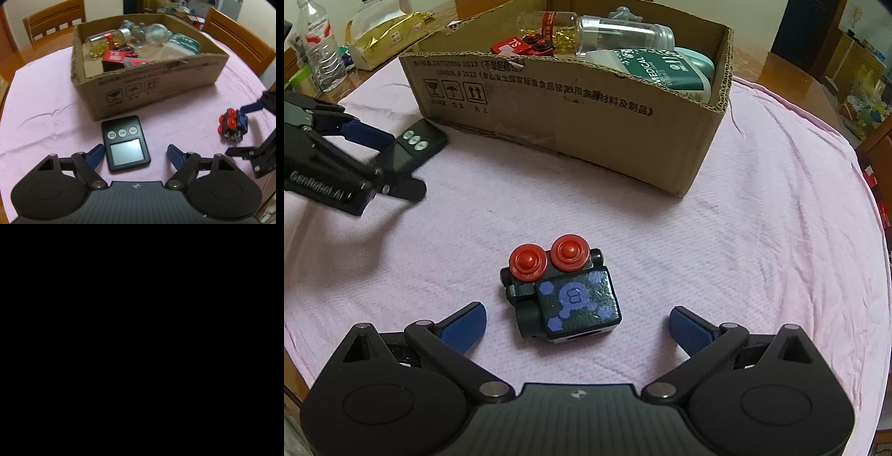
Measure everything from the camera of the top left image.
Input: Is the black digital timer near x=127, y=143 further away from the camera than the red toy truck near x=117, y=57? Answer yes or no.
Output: No
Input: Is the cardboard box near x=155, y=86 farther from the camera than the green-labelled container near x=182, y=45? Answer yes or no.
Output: No
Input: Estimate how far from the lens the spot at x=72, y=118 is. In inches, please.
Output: 7.0 in
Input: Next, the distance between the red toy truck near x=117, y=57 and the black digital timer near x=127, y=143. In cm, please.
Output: 12.9 cm
